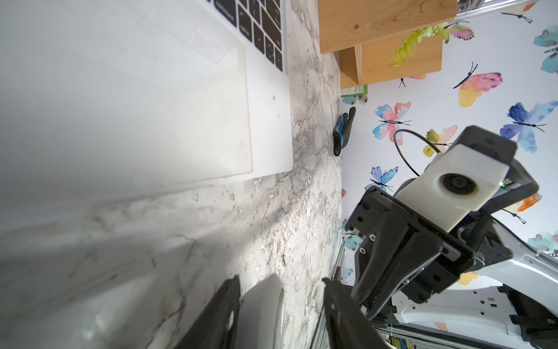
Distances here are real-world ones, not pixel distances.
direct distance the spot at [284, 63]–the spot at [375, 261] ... 19 centimetres
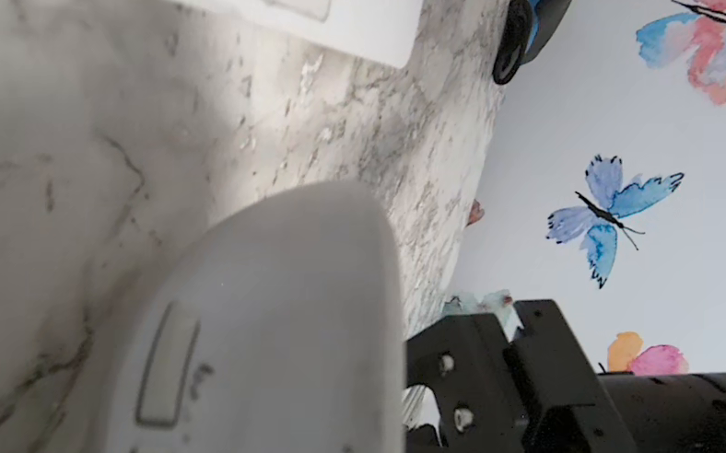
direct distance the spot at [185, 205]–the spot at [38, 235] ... 4 centimetres
